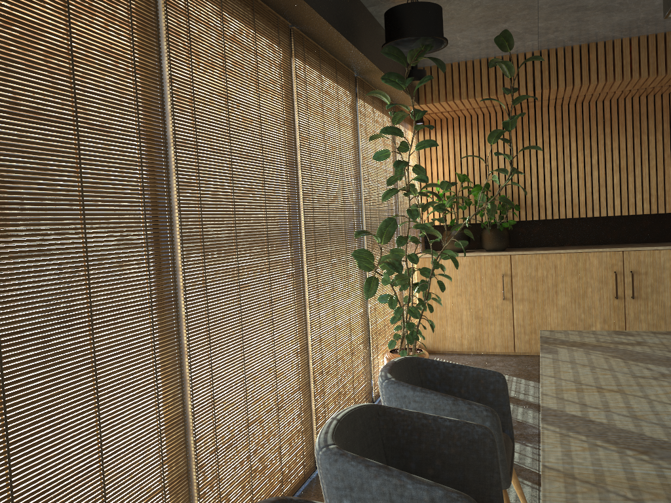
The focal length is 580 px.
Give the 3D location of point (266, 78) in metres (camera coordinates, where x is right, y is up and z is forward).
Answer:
(-0.42, 1.05, 3.51)

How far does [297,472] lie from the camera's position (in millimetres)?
3722

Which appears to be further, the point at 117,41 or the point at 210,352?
the point at 210,352

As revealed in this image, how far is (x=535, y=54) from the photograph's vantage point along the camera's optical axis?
635 centimetres

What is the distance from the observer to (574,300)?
22.5 ft

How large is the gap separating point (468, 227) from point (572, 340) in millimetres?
4556

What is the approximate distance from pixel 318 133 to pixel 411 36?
0.98 metres

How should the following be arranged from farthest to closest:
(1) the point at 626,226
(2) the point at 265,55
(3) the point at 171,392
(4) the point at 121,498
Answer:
(1) the point at 626,226, (2) the point at 265,55, (3) the point at 171,392, (4) the point at 121,498

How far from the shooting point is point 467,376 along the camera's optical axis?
3.33 m

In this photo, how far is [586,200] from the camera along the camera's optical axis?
24.6 ft

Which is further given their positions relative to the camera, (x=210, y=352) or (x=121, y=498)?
(x=210, y=352)

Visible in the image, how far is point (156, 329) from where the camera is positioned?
95.3 inches

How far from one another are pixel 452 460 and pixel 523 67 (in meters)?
5.14

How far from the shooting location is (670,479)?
1678mm

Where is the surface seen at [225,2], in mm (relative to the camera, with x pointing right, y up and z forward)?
(-583, 1324, 3086)

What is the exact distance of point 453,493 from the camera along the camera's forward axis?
1865 millimetres

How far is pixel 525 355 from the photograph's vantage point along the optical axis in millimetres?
7098

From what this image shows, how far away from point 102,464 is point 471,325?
227 inches

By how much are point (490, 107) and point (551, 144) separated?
958mm

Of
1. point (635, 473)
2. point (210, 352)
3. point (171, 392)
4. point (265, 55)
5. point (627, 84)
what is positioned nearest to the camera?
point (635, 473)

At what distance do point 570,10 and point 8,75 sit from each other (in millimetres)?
4818

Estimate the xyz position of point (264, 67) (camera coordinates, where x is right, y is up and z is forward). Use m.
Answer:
(-0.43, 1.10, 3.49)

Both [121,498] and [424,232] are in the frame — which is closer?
[121,498]
